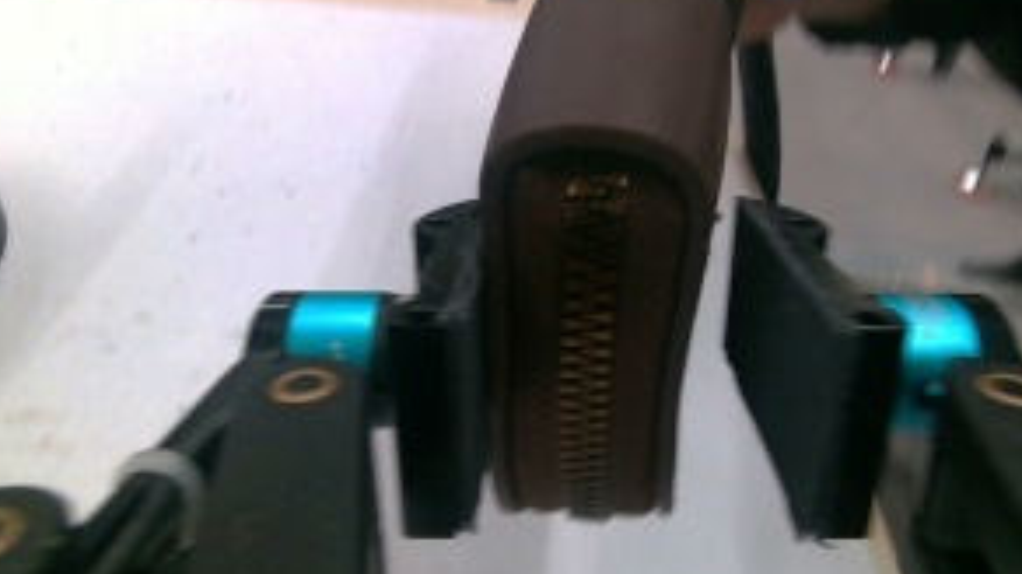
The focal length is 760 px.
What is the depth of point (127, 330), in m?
0.246
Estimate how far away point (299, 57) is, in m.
0.398
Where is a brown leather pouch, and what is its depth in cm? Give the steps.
Location: (600, 180)
Edges: (484, 161), (716, 196)
Apparent span = √((716 - 484)² + (196 - 161)²) = 235 px
Physical span ≈ 2.7 cm
Depth = focal length · physical span / apparent span = 760 · 2.7 / 235 = 8.7 cm
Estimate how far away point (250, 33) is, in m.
0.414
